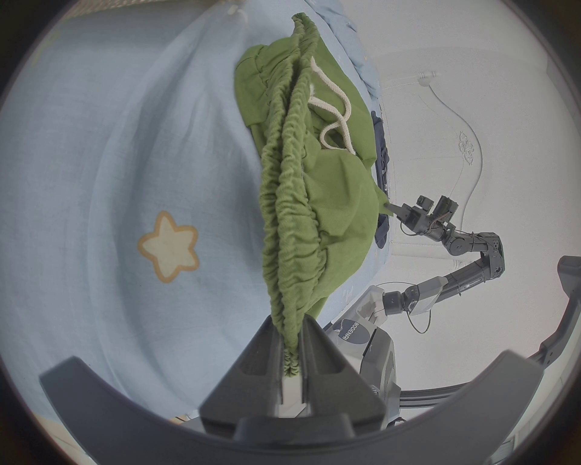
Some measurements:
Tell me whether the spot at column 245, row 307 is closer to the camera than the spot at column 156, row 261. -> No
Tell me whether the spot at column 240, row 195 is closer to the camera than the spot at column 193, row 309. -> No
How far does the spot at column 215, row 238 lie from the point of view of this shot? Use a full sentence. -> The spot at column 215, row 238 appears at a camera distance of 10.0 centimetres.
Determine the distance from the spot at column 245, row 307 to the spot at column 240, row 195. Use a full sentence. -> The Euclidean distance from the spot at column 245, row 307 to the spot at column 240, row 195 measures 9.0 centimetres.
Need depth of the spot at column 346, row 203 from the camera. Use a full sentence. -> The spot at column 346, row 203 sits 9.7 centimetres from the camera.
